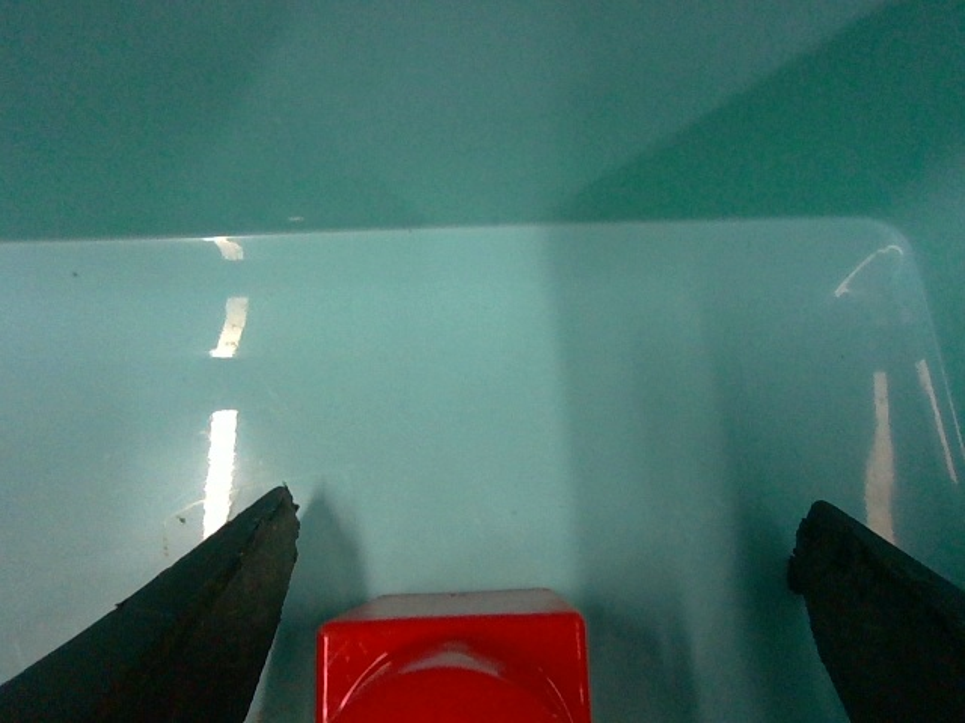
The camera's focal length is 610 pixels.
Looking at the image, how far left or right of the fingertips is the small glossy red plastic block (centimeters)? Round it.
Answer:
1 centimetre left
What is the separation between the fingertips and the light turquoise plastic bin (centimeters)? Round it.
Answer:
4 centimetres
